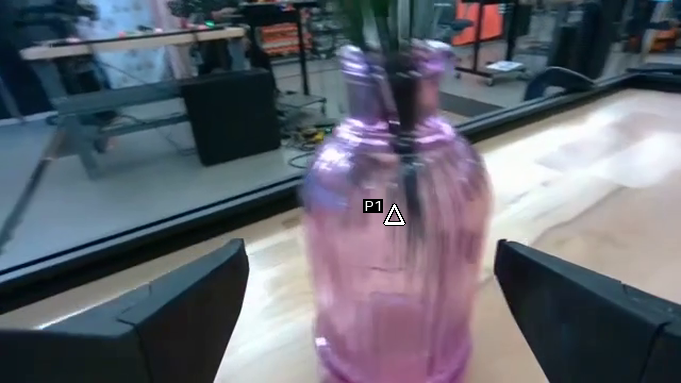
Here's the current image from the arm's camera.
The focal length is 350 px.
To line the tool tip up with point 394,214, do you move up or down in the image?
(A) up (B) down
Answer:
(A) up
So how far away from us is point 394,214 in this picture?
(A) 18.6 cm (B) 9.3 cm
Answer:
(B) 9.3 cm
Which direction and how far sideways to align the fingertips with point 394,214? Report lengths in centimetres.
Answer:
Right: 0.4 cm.
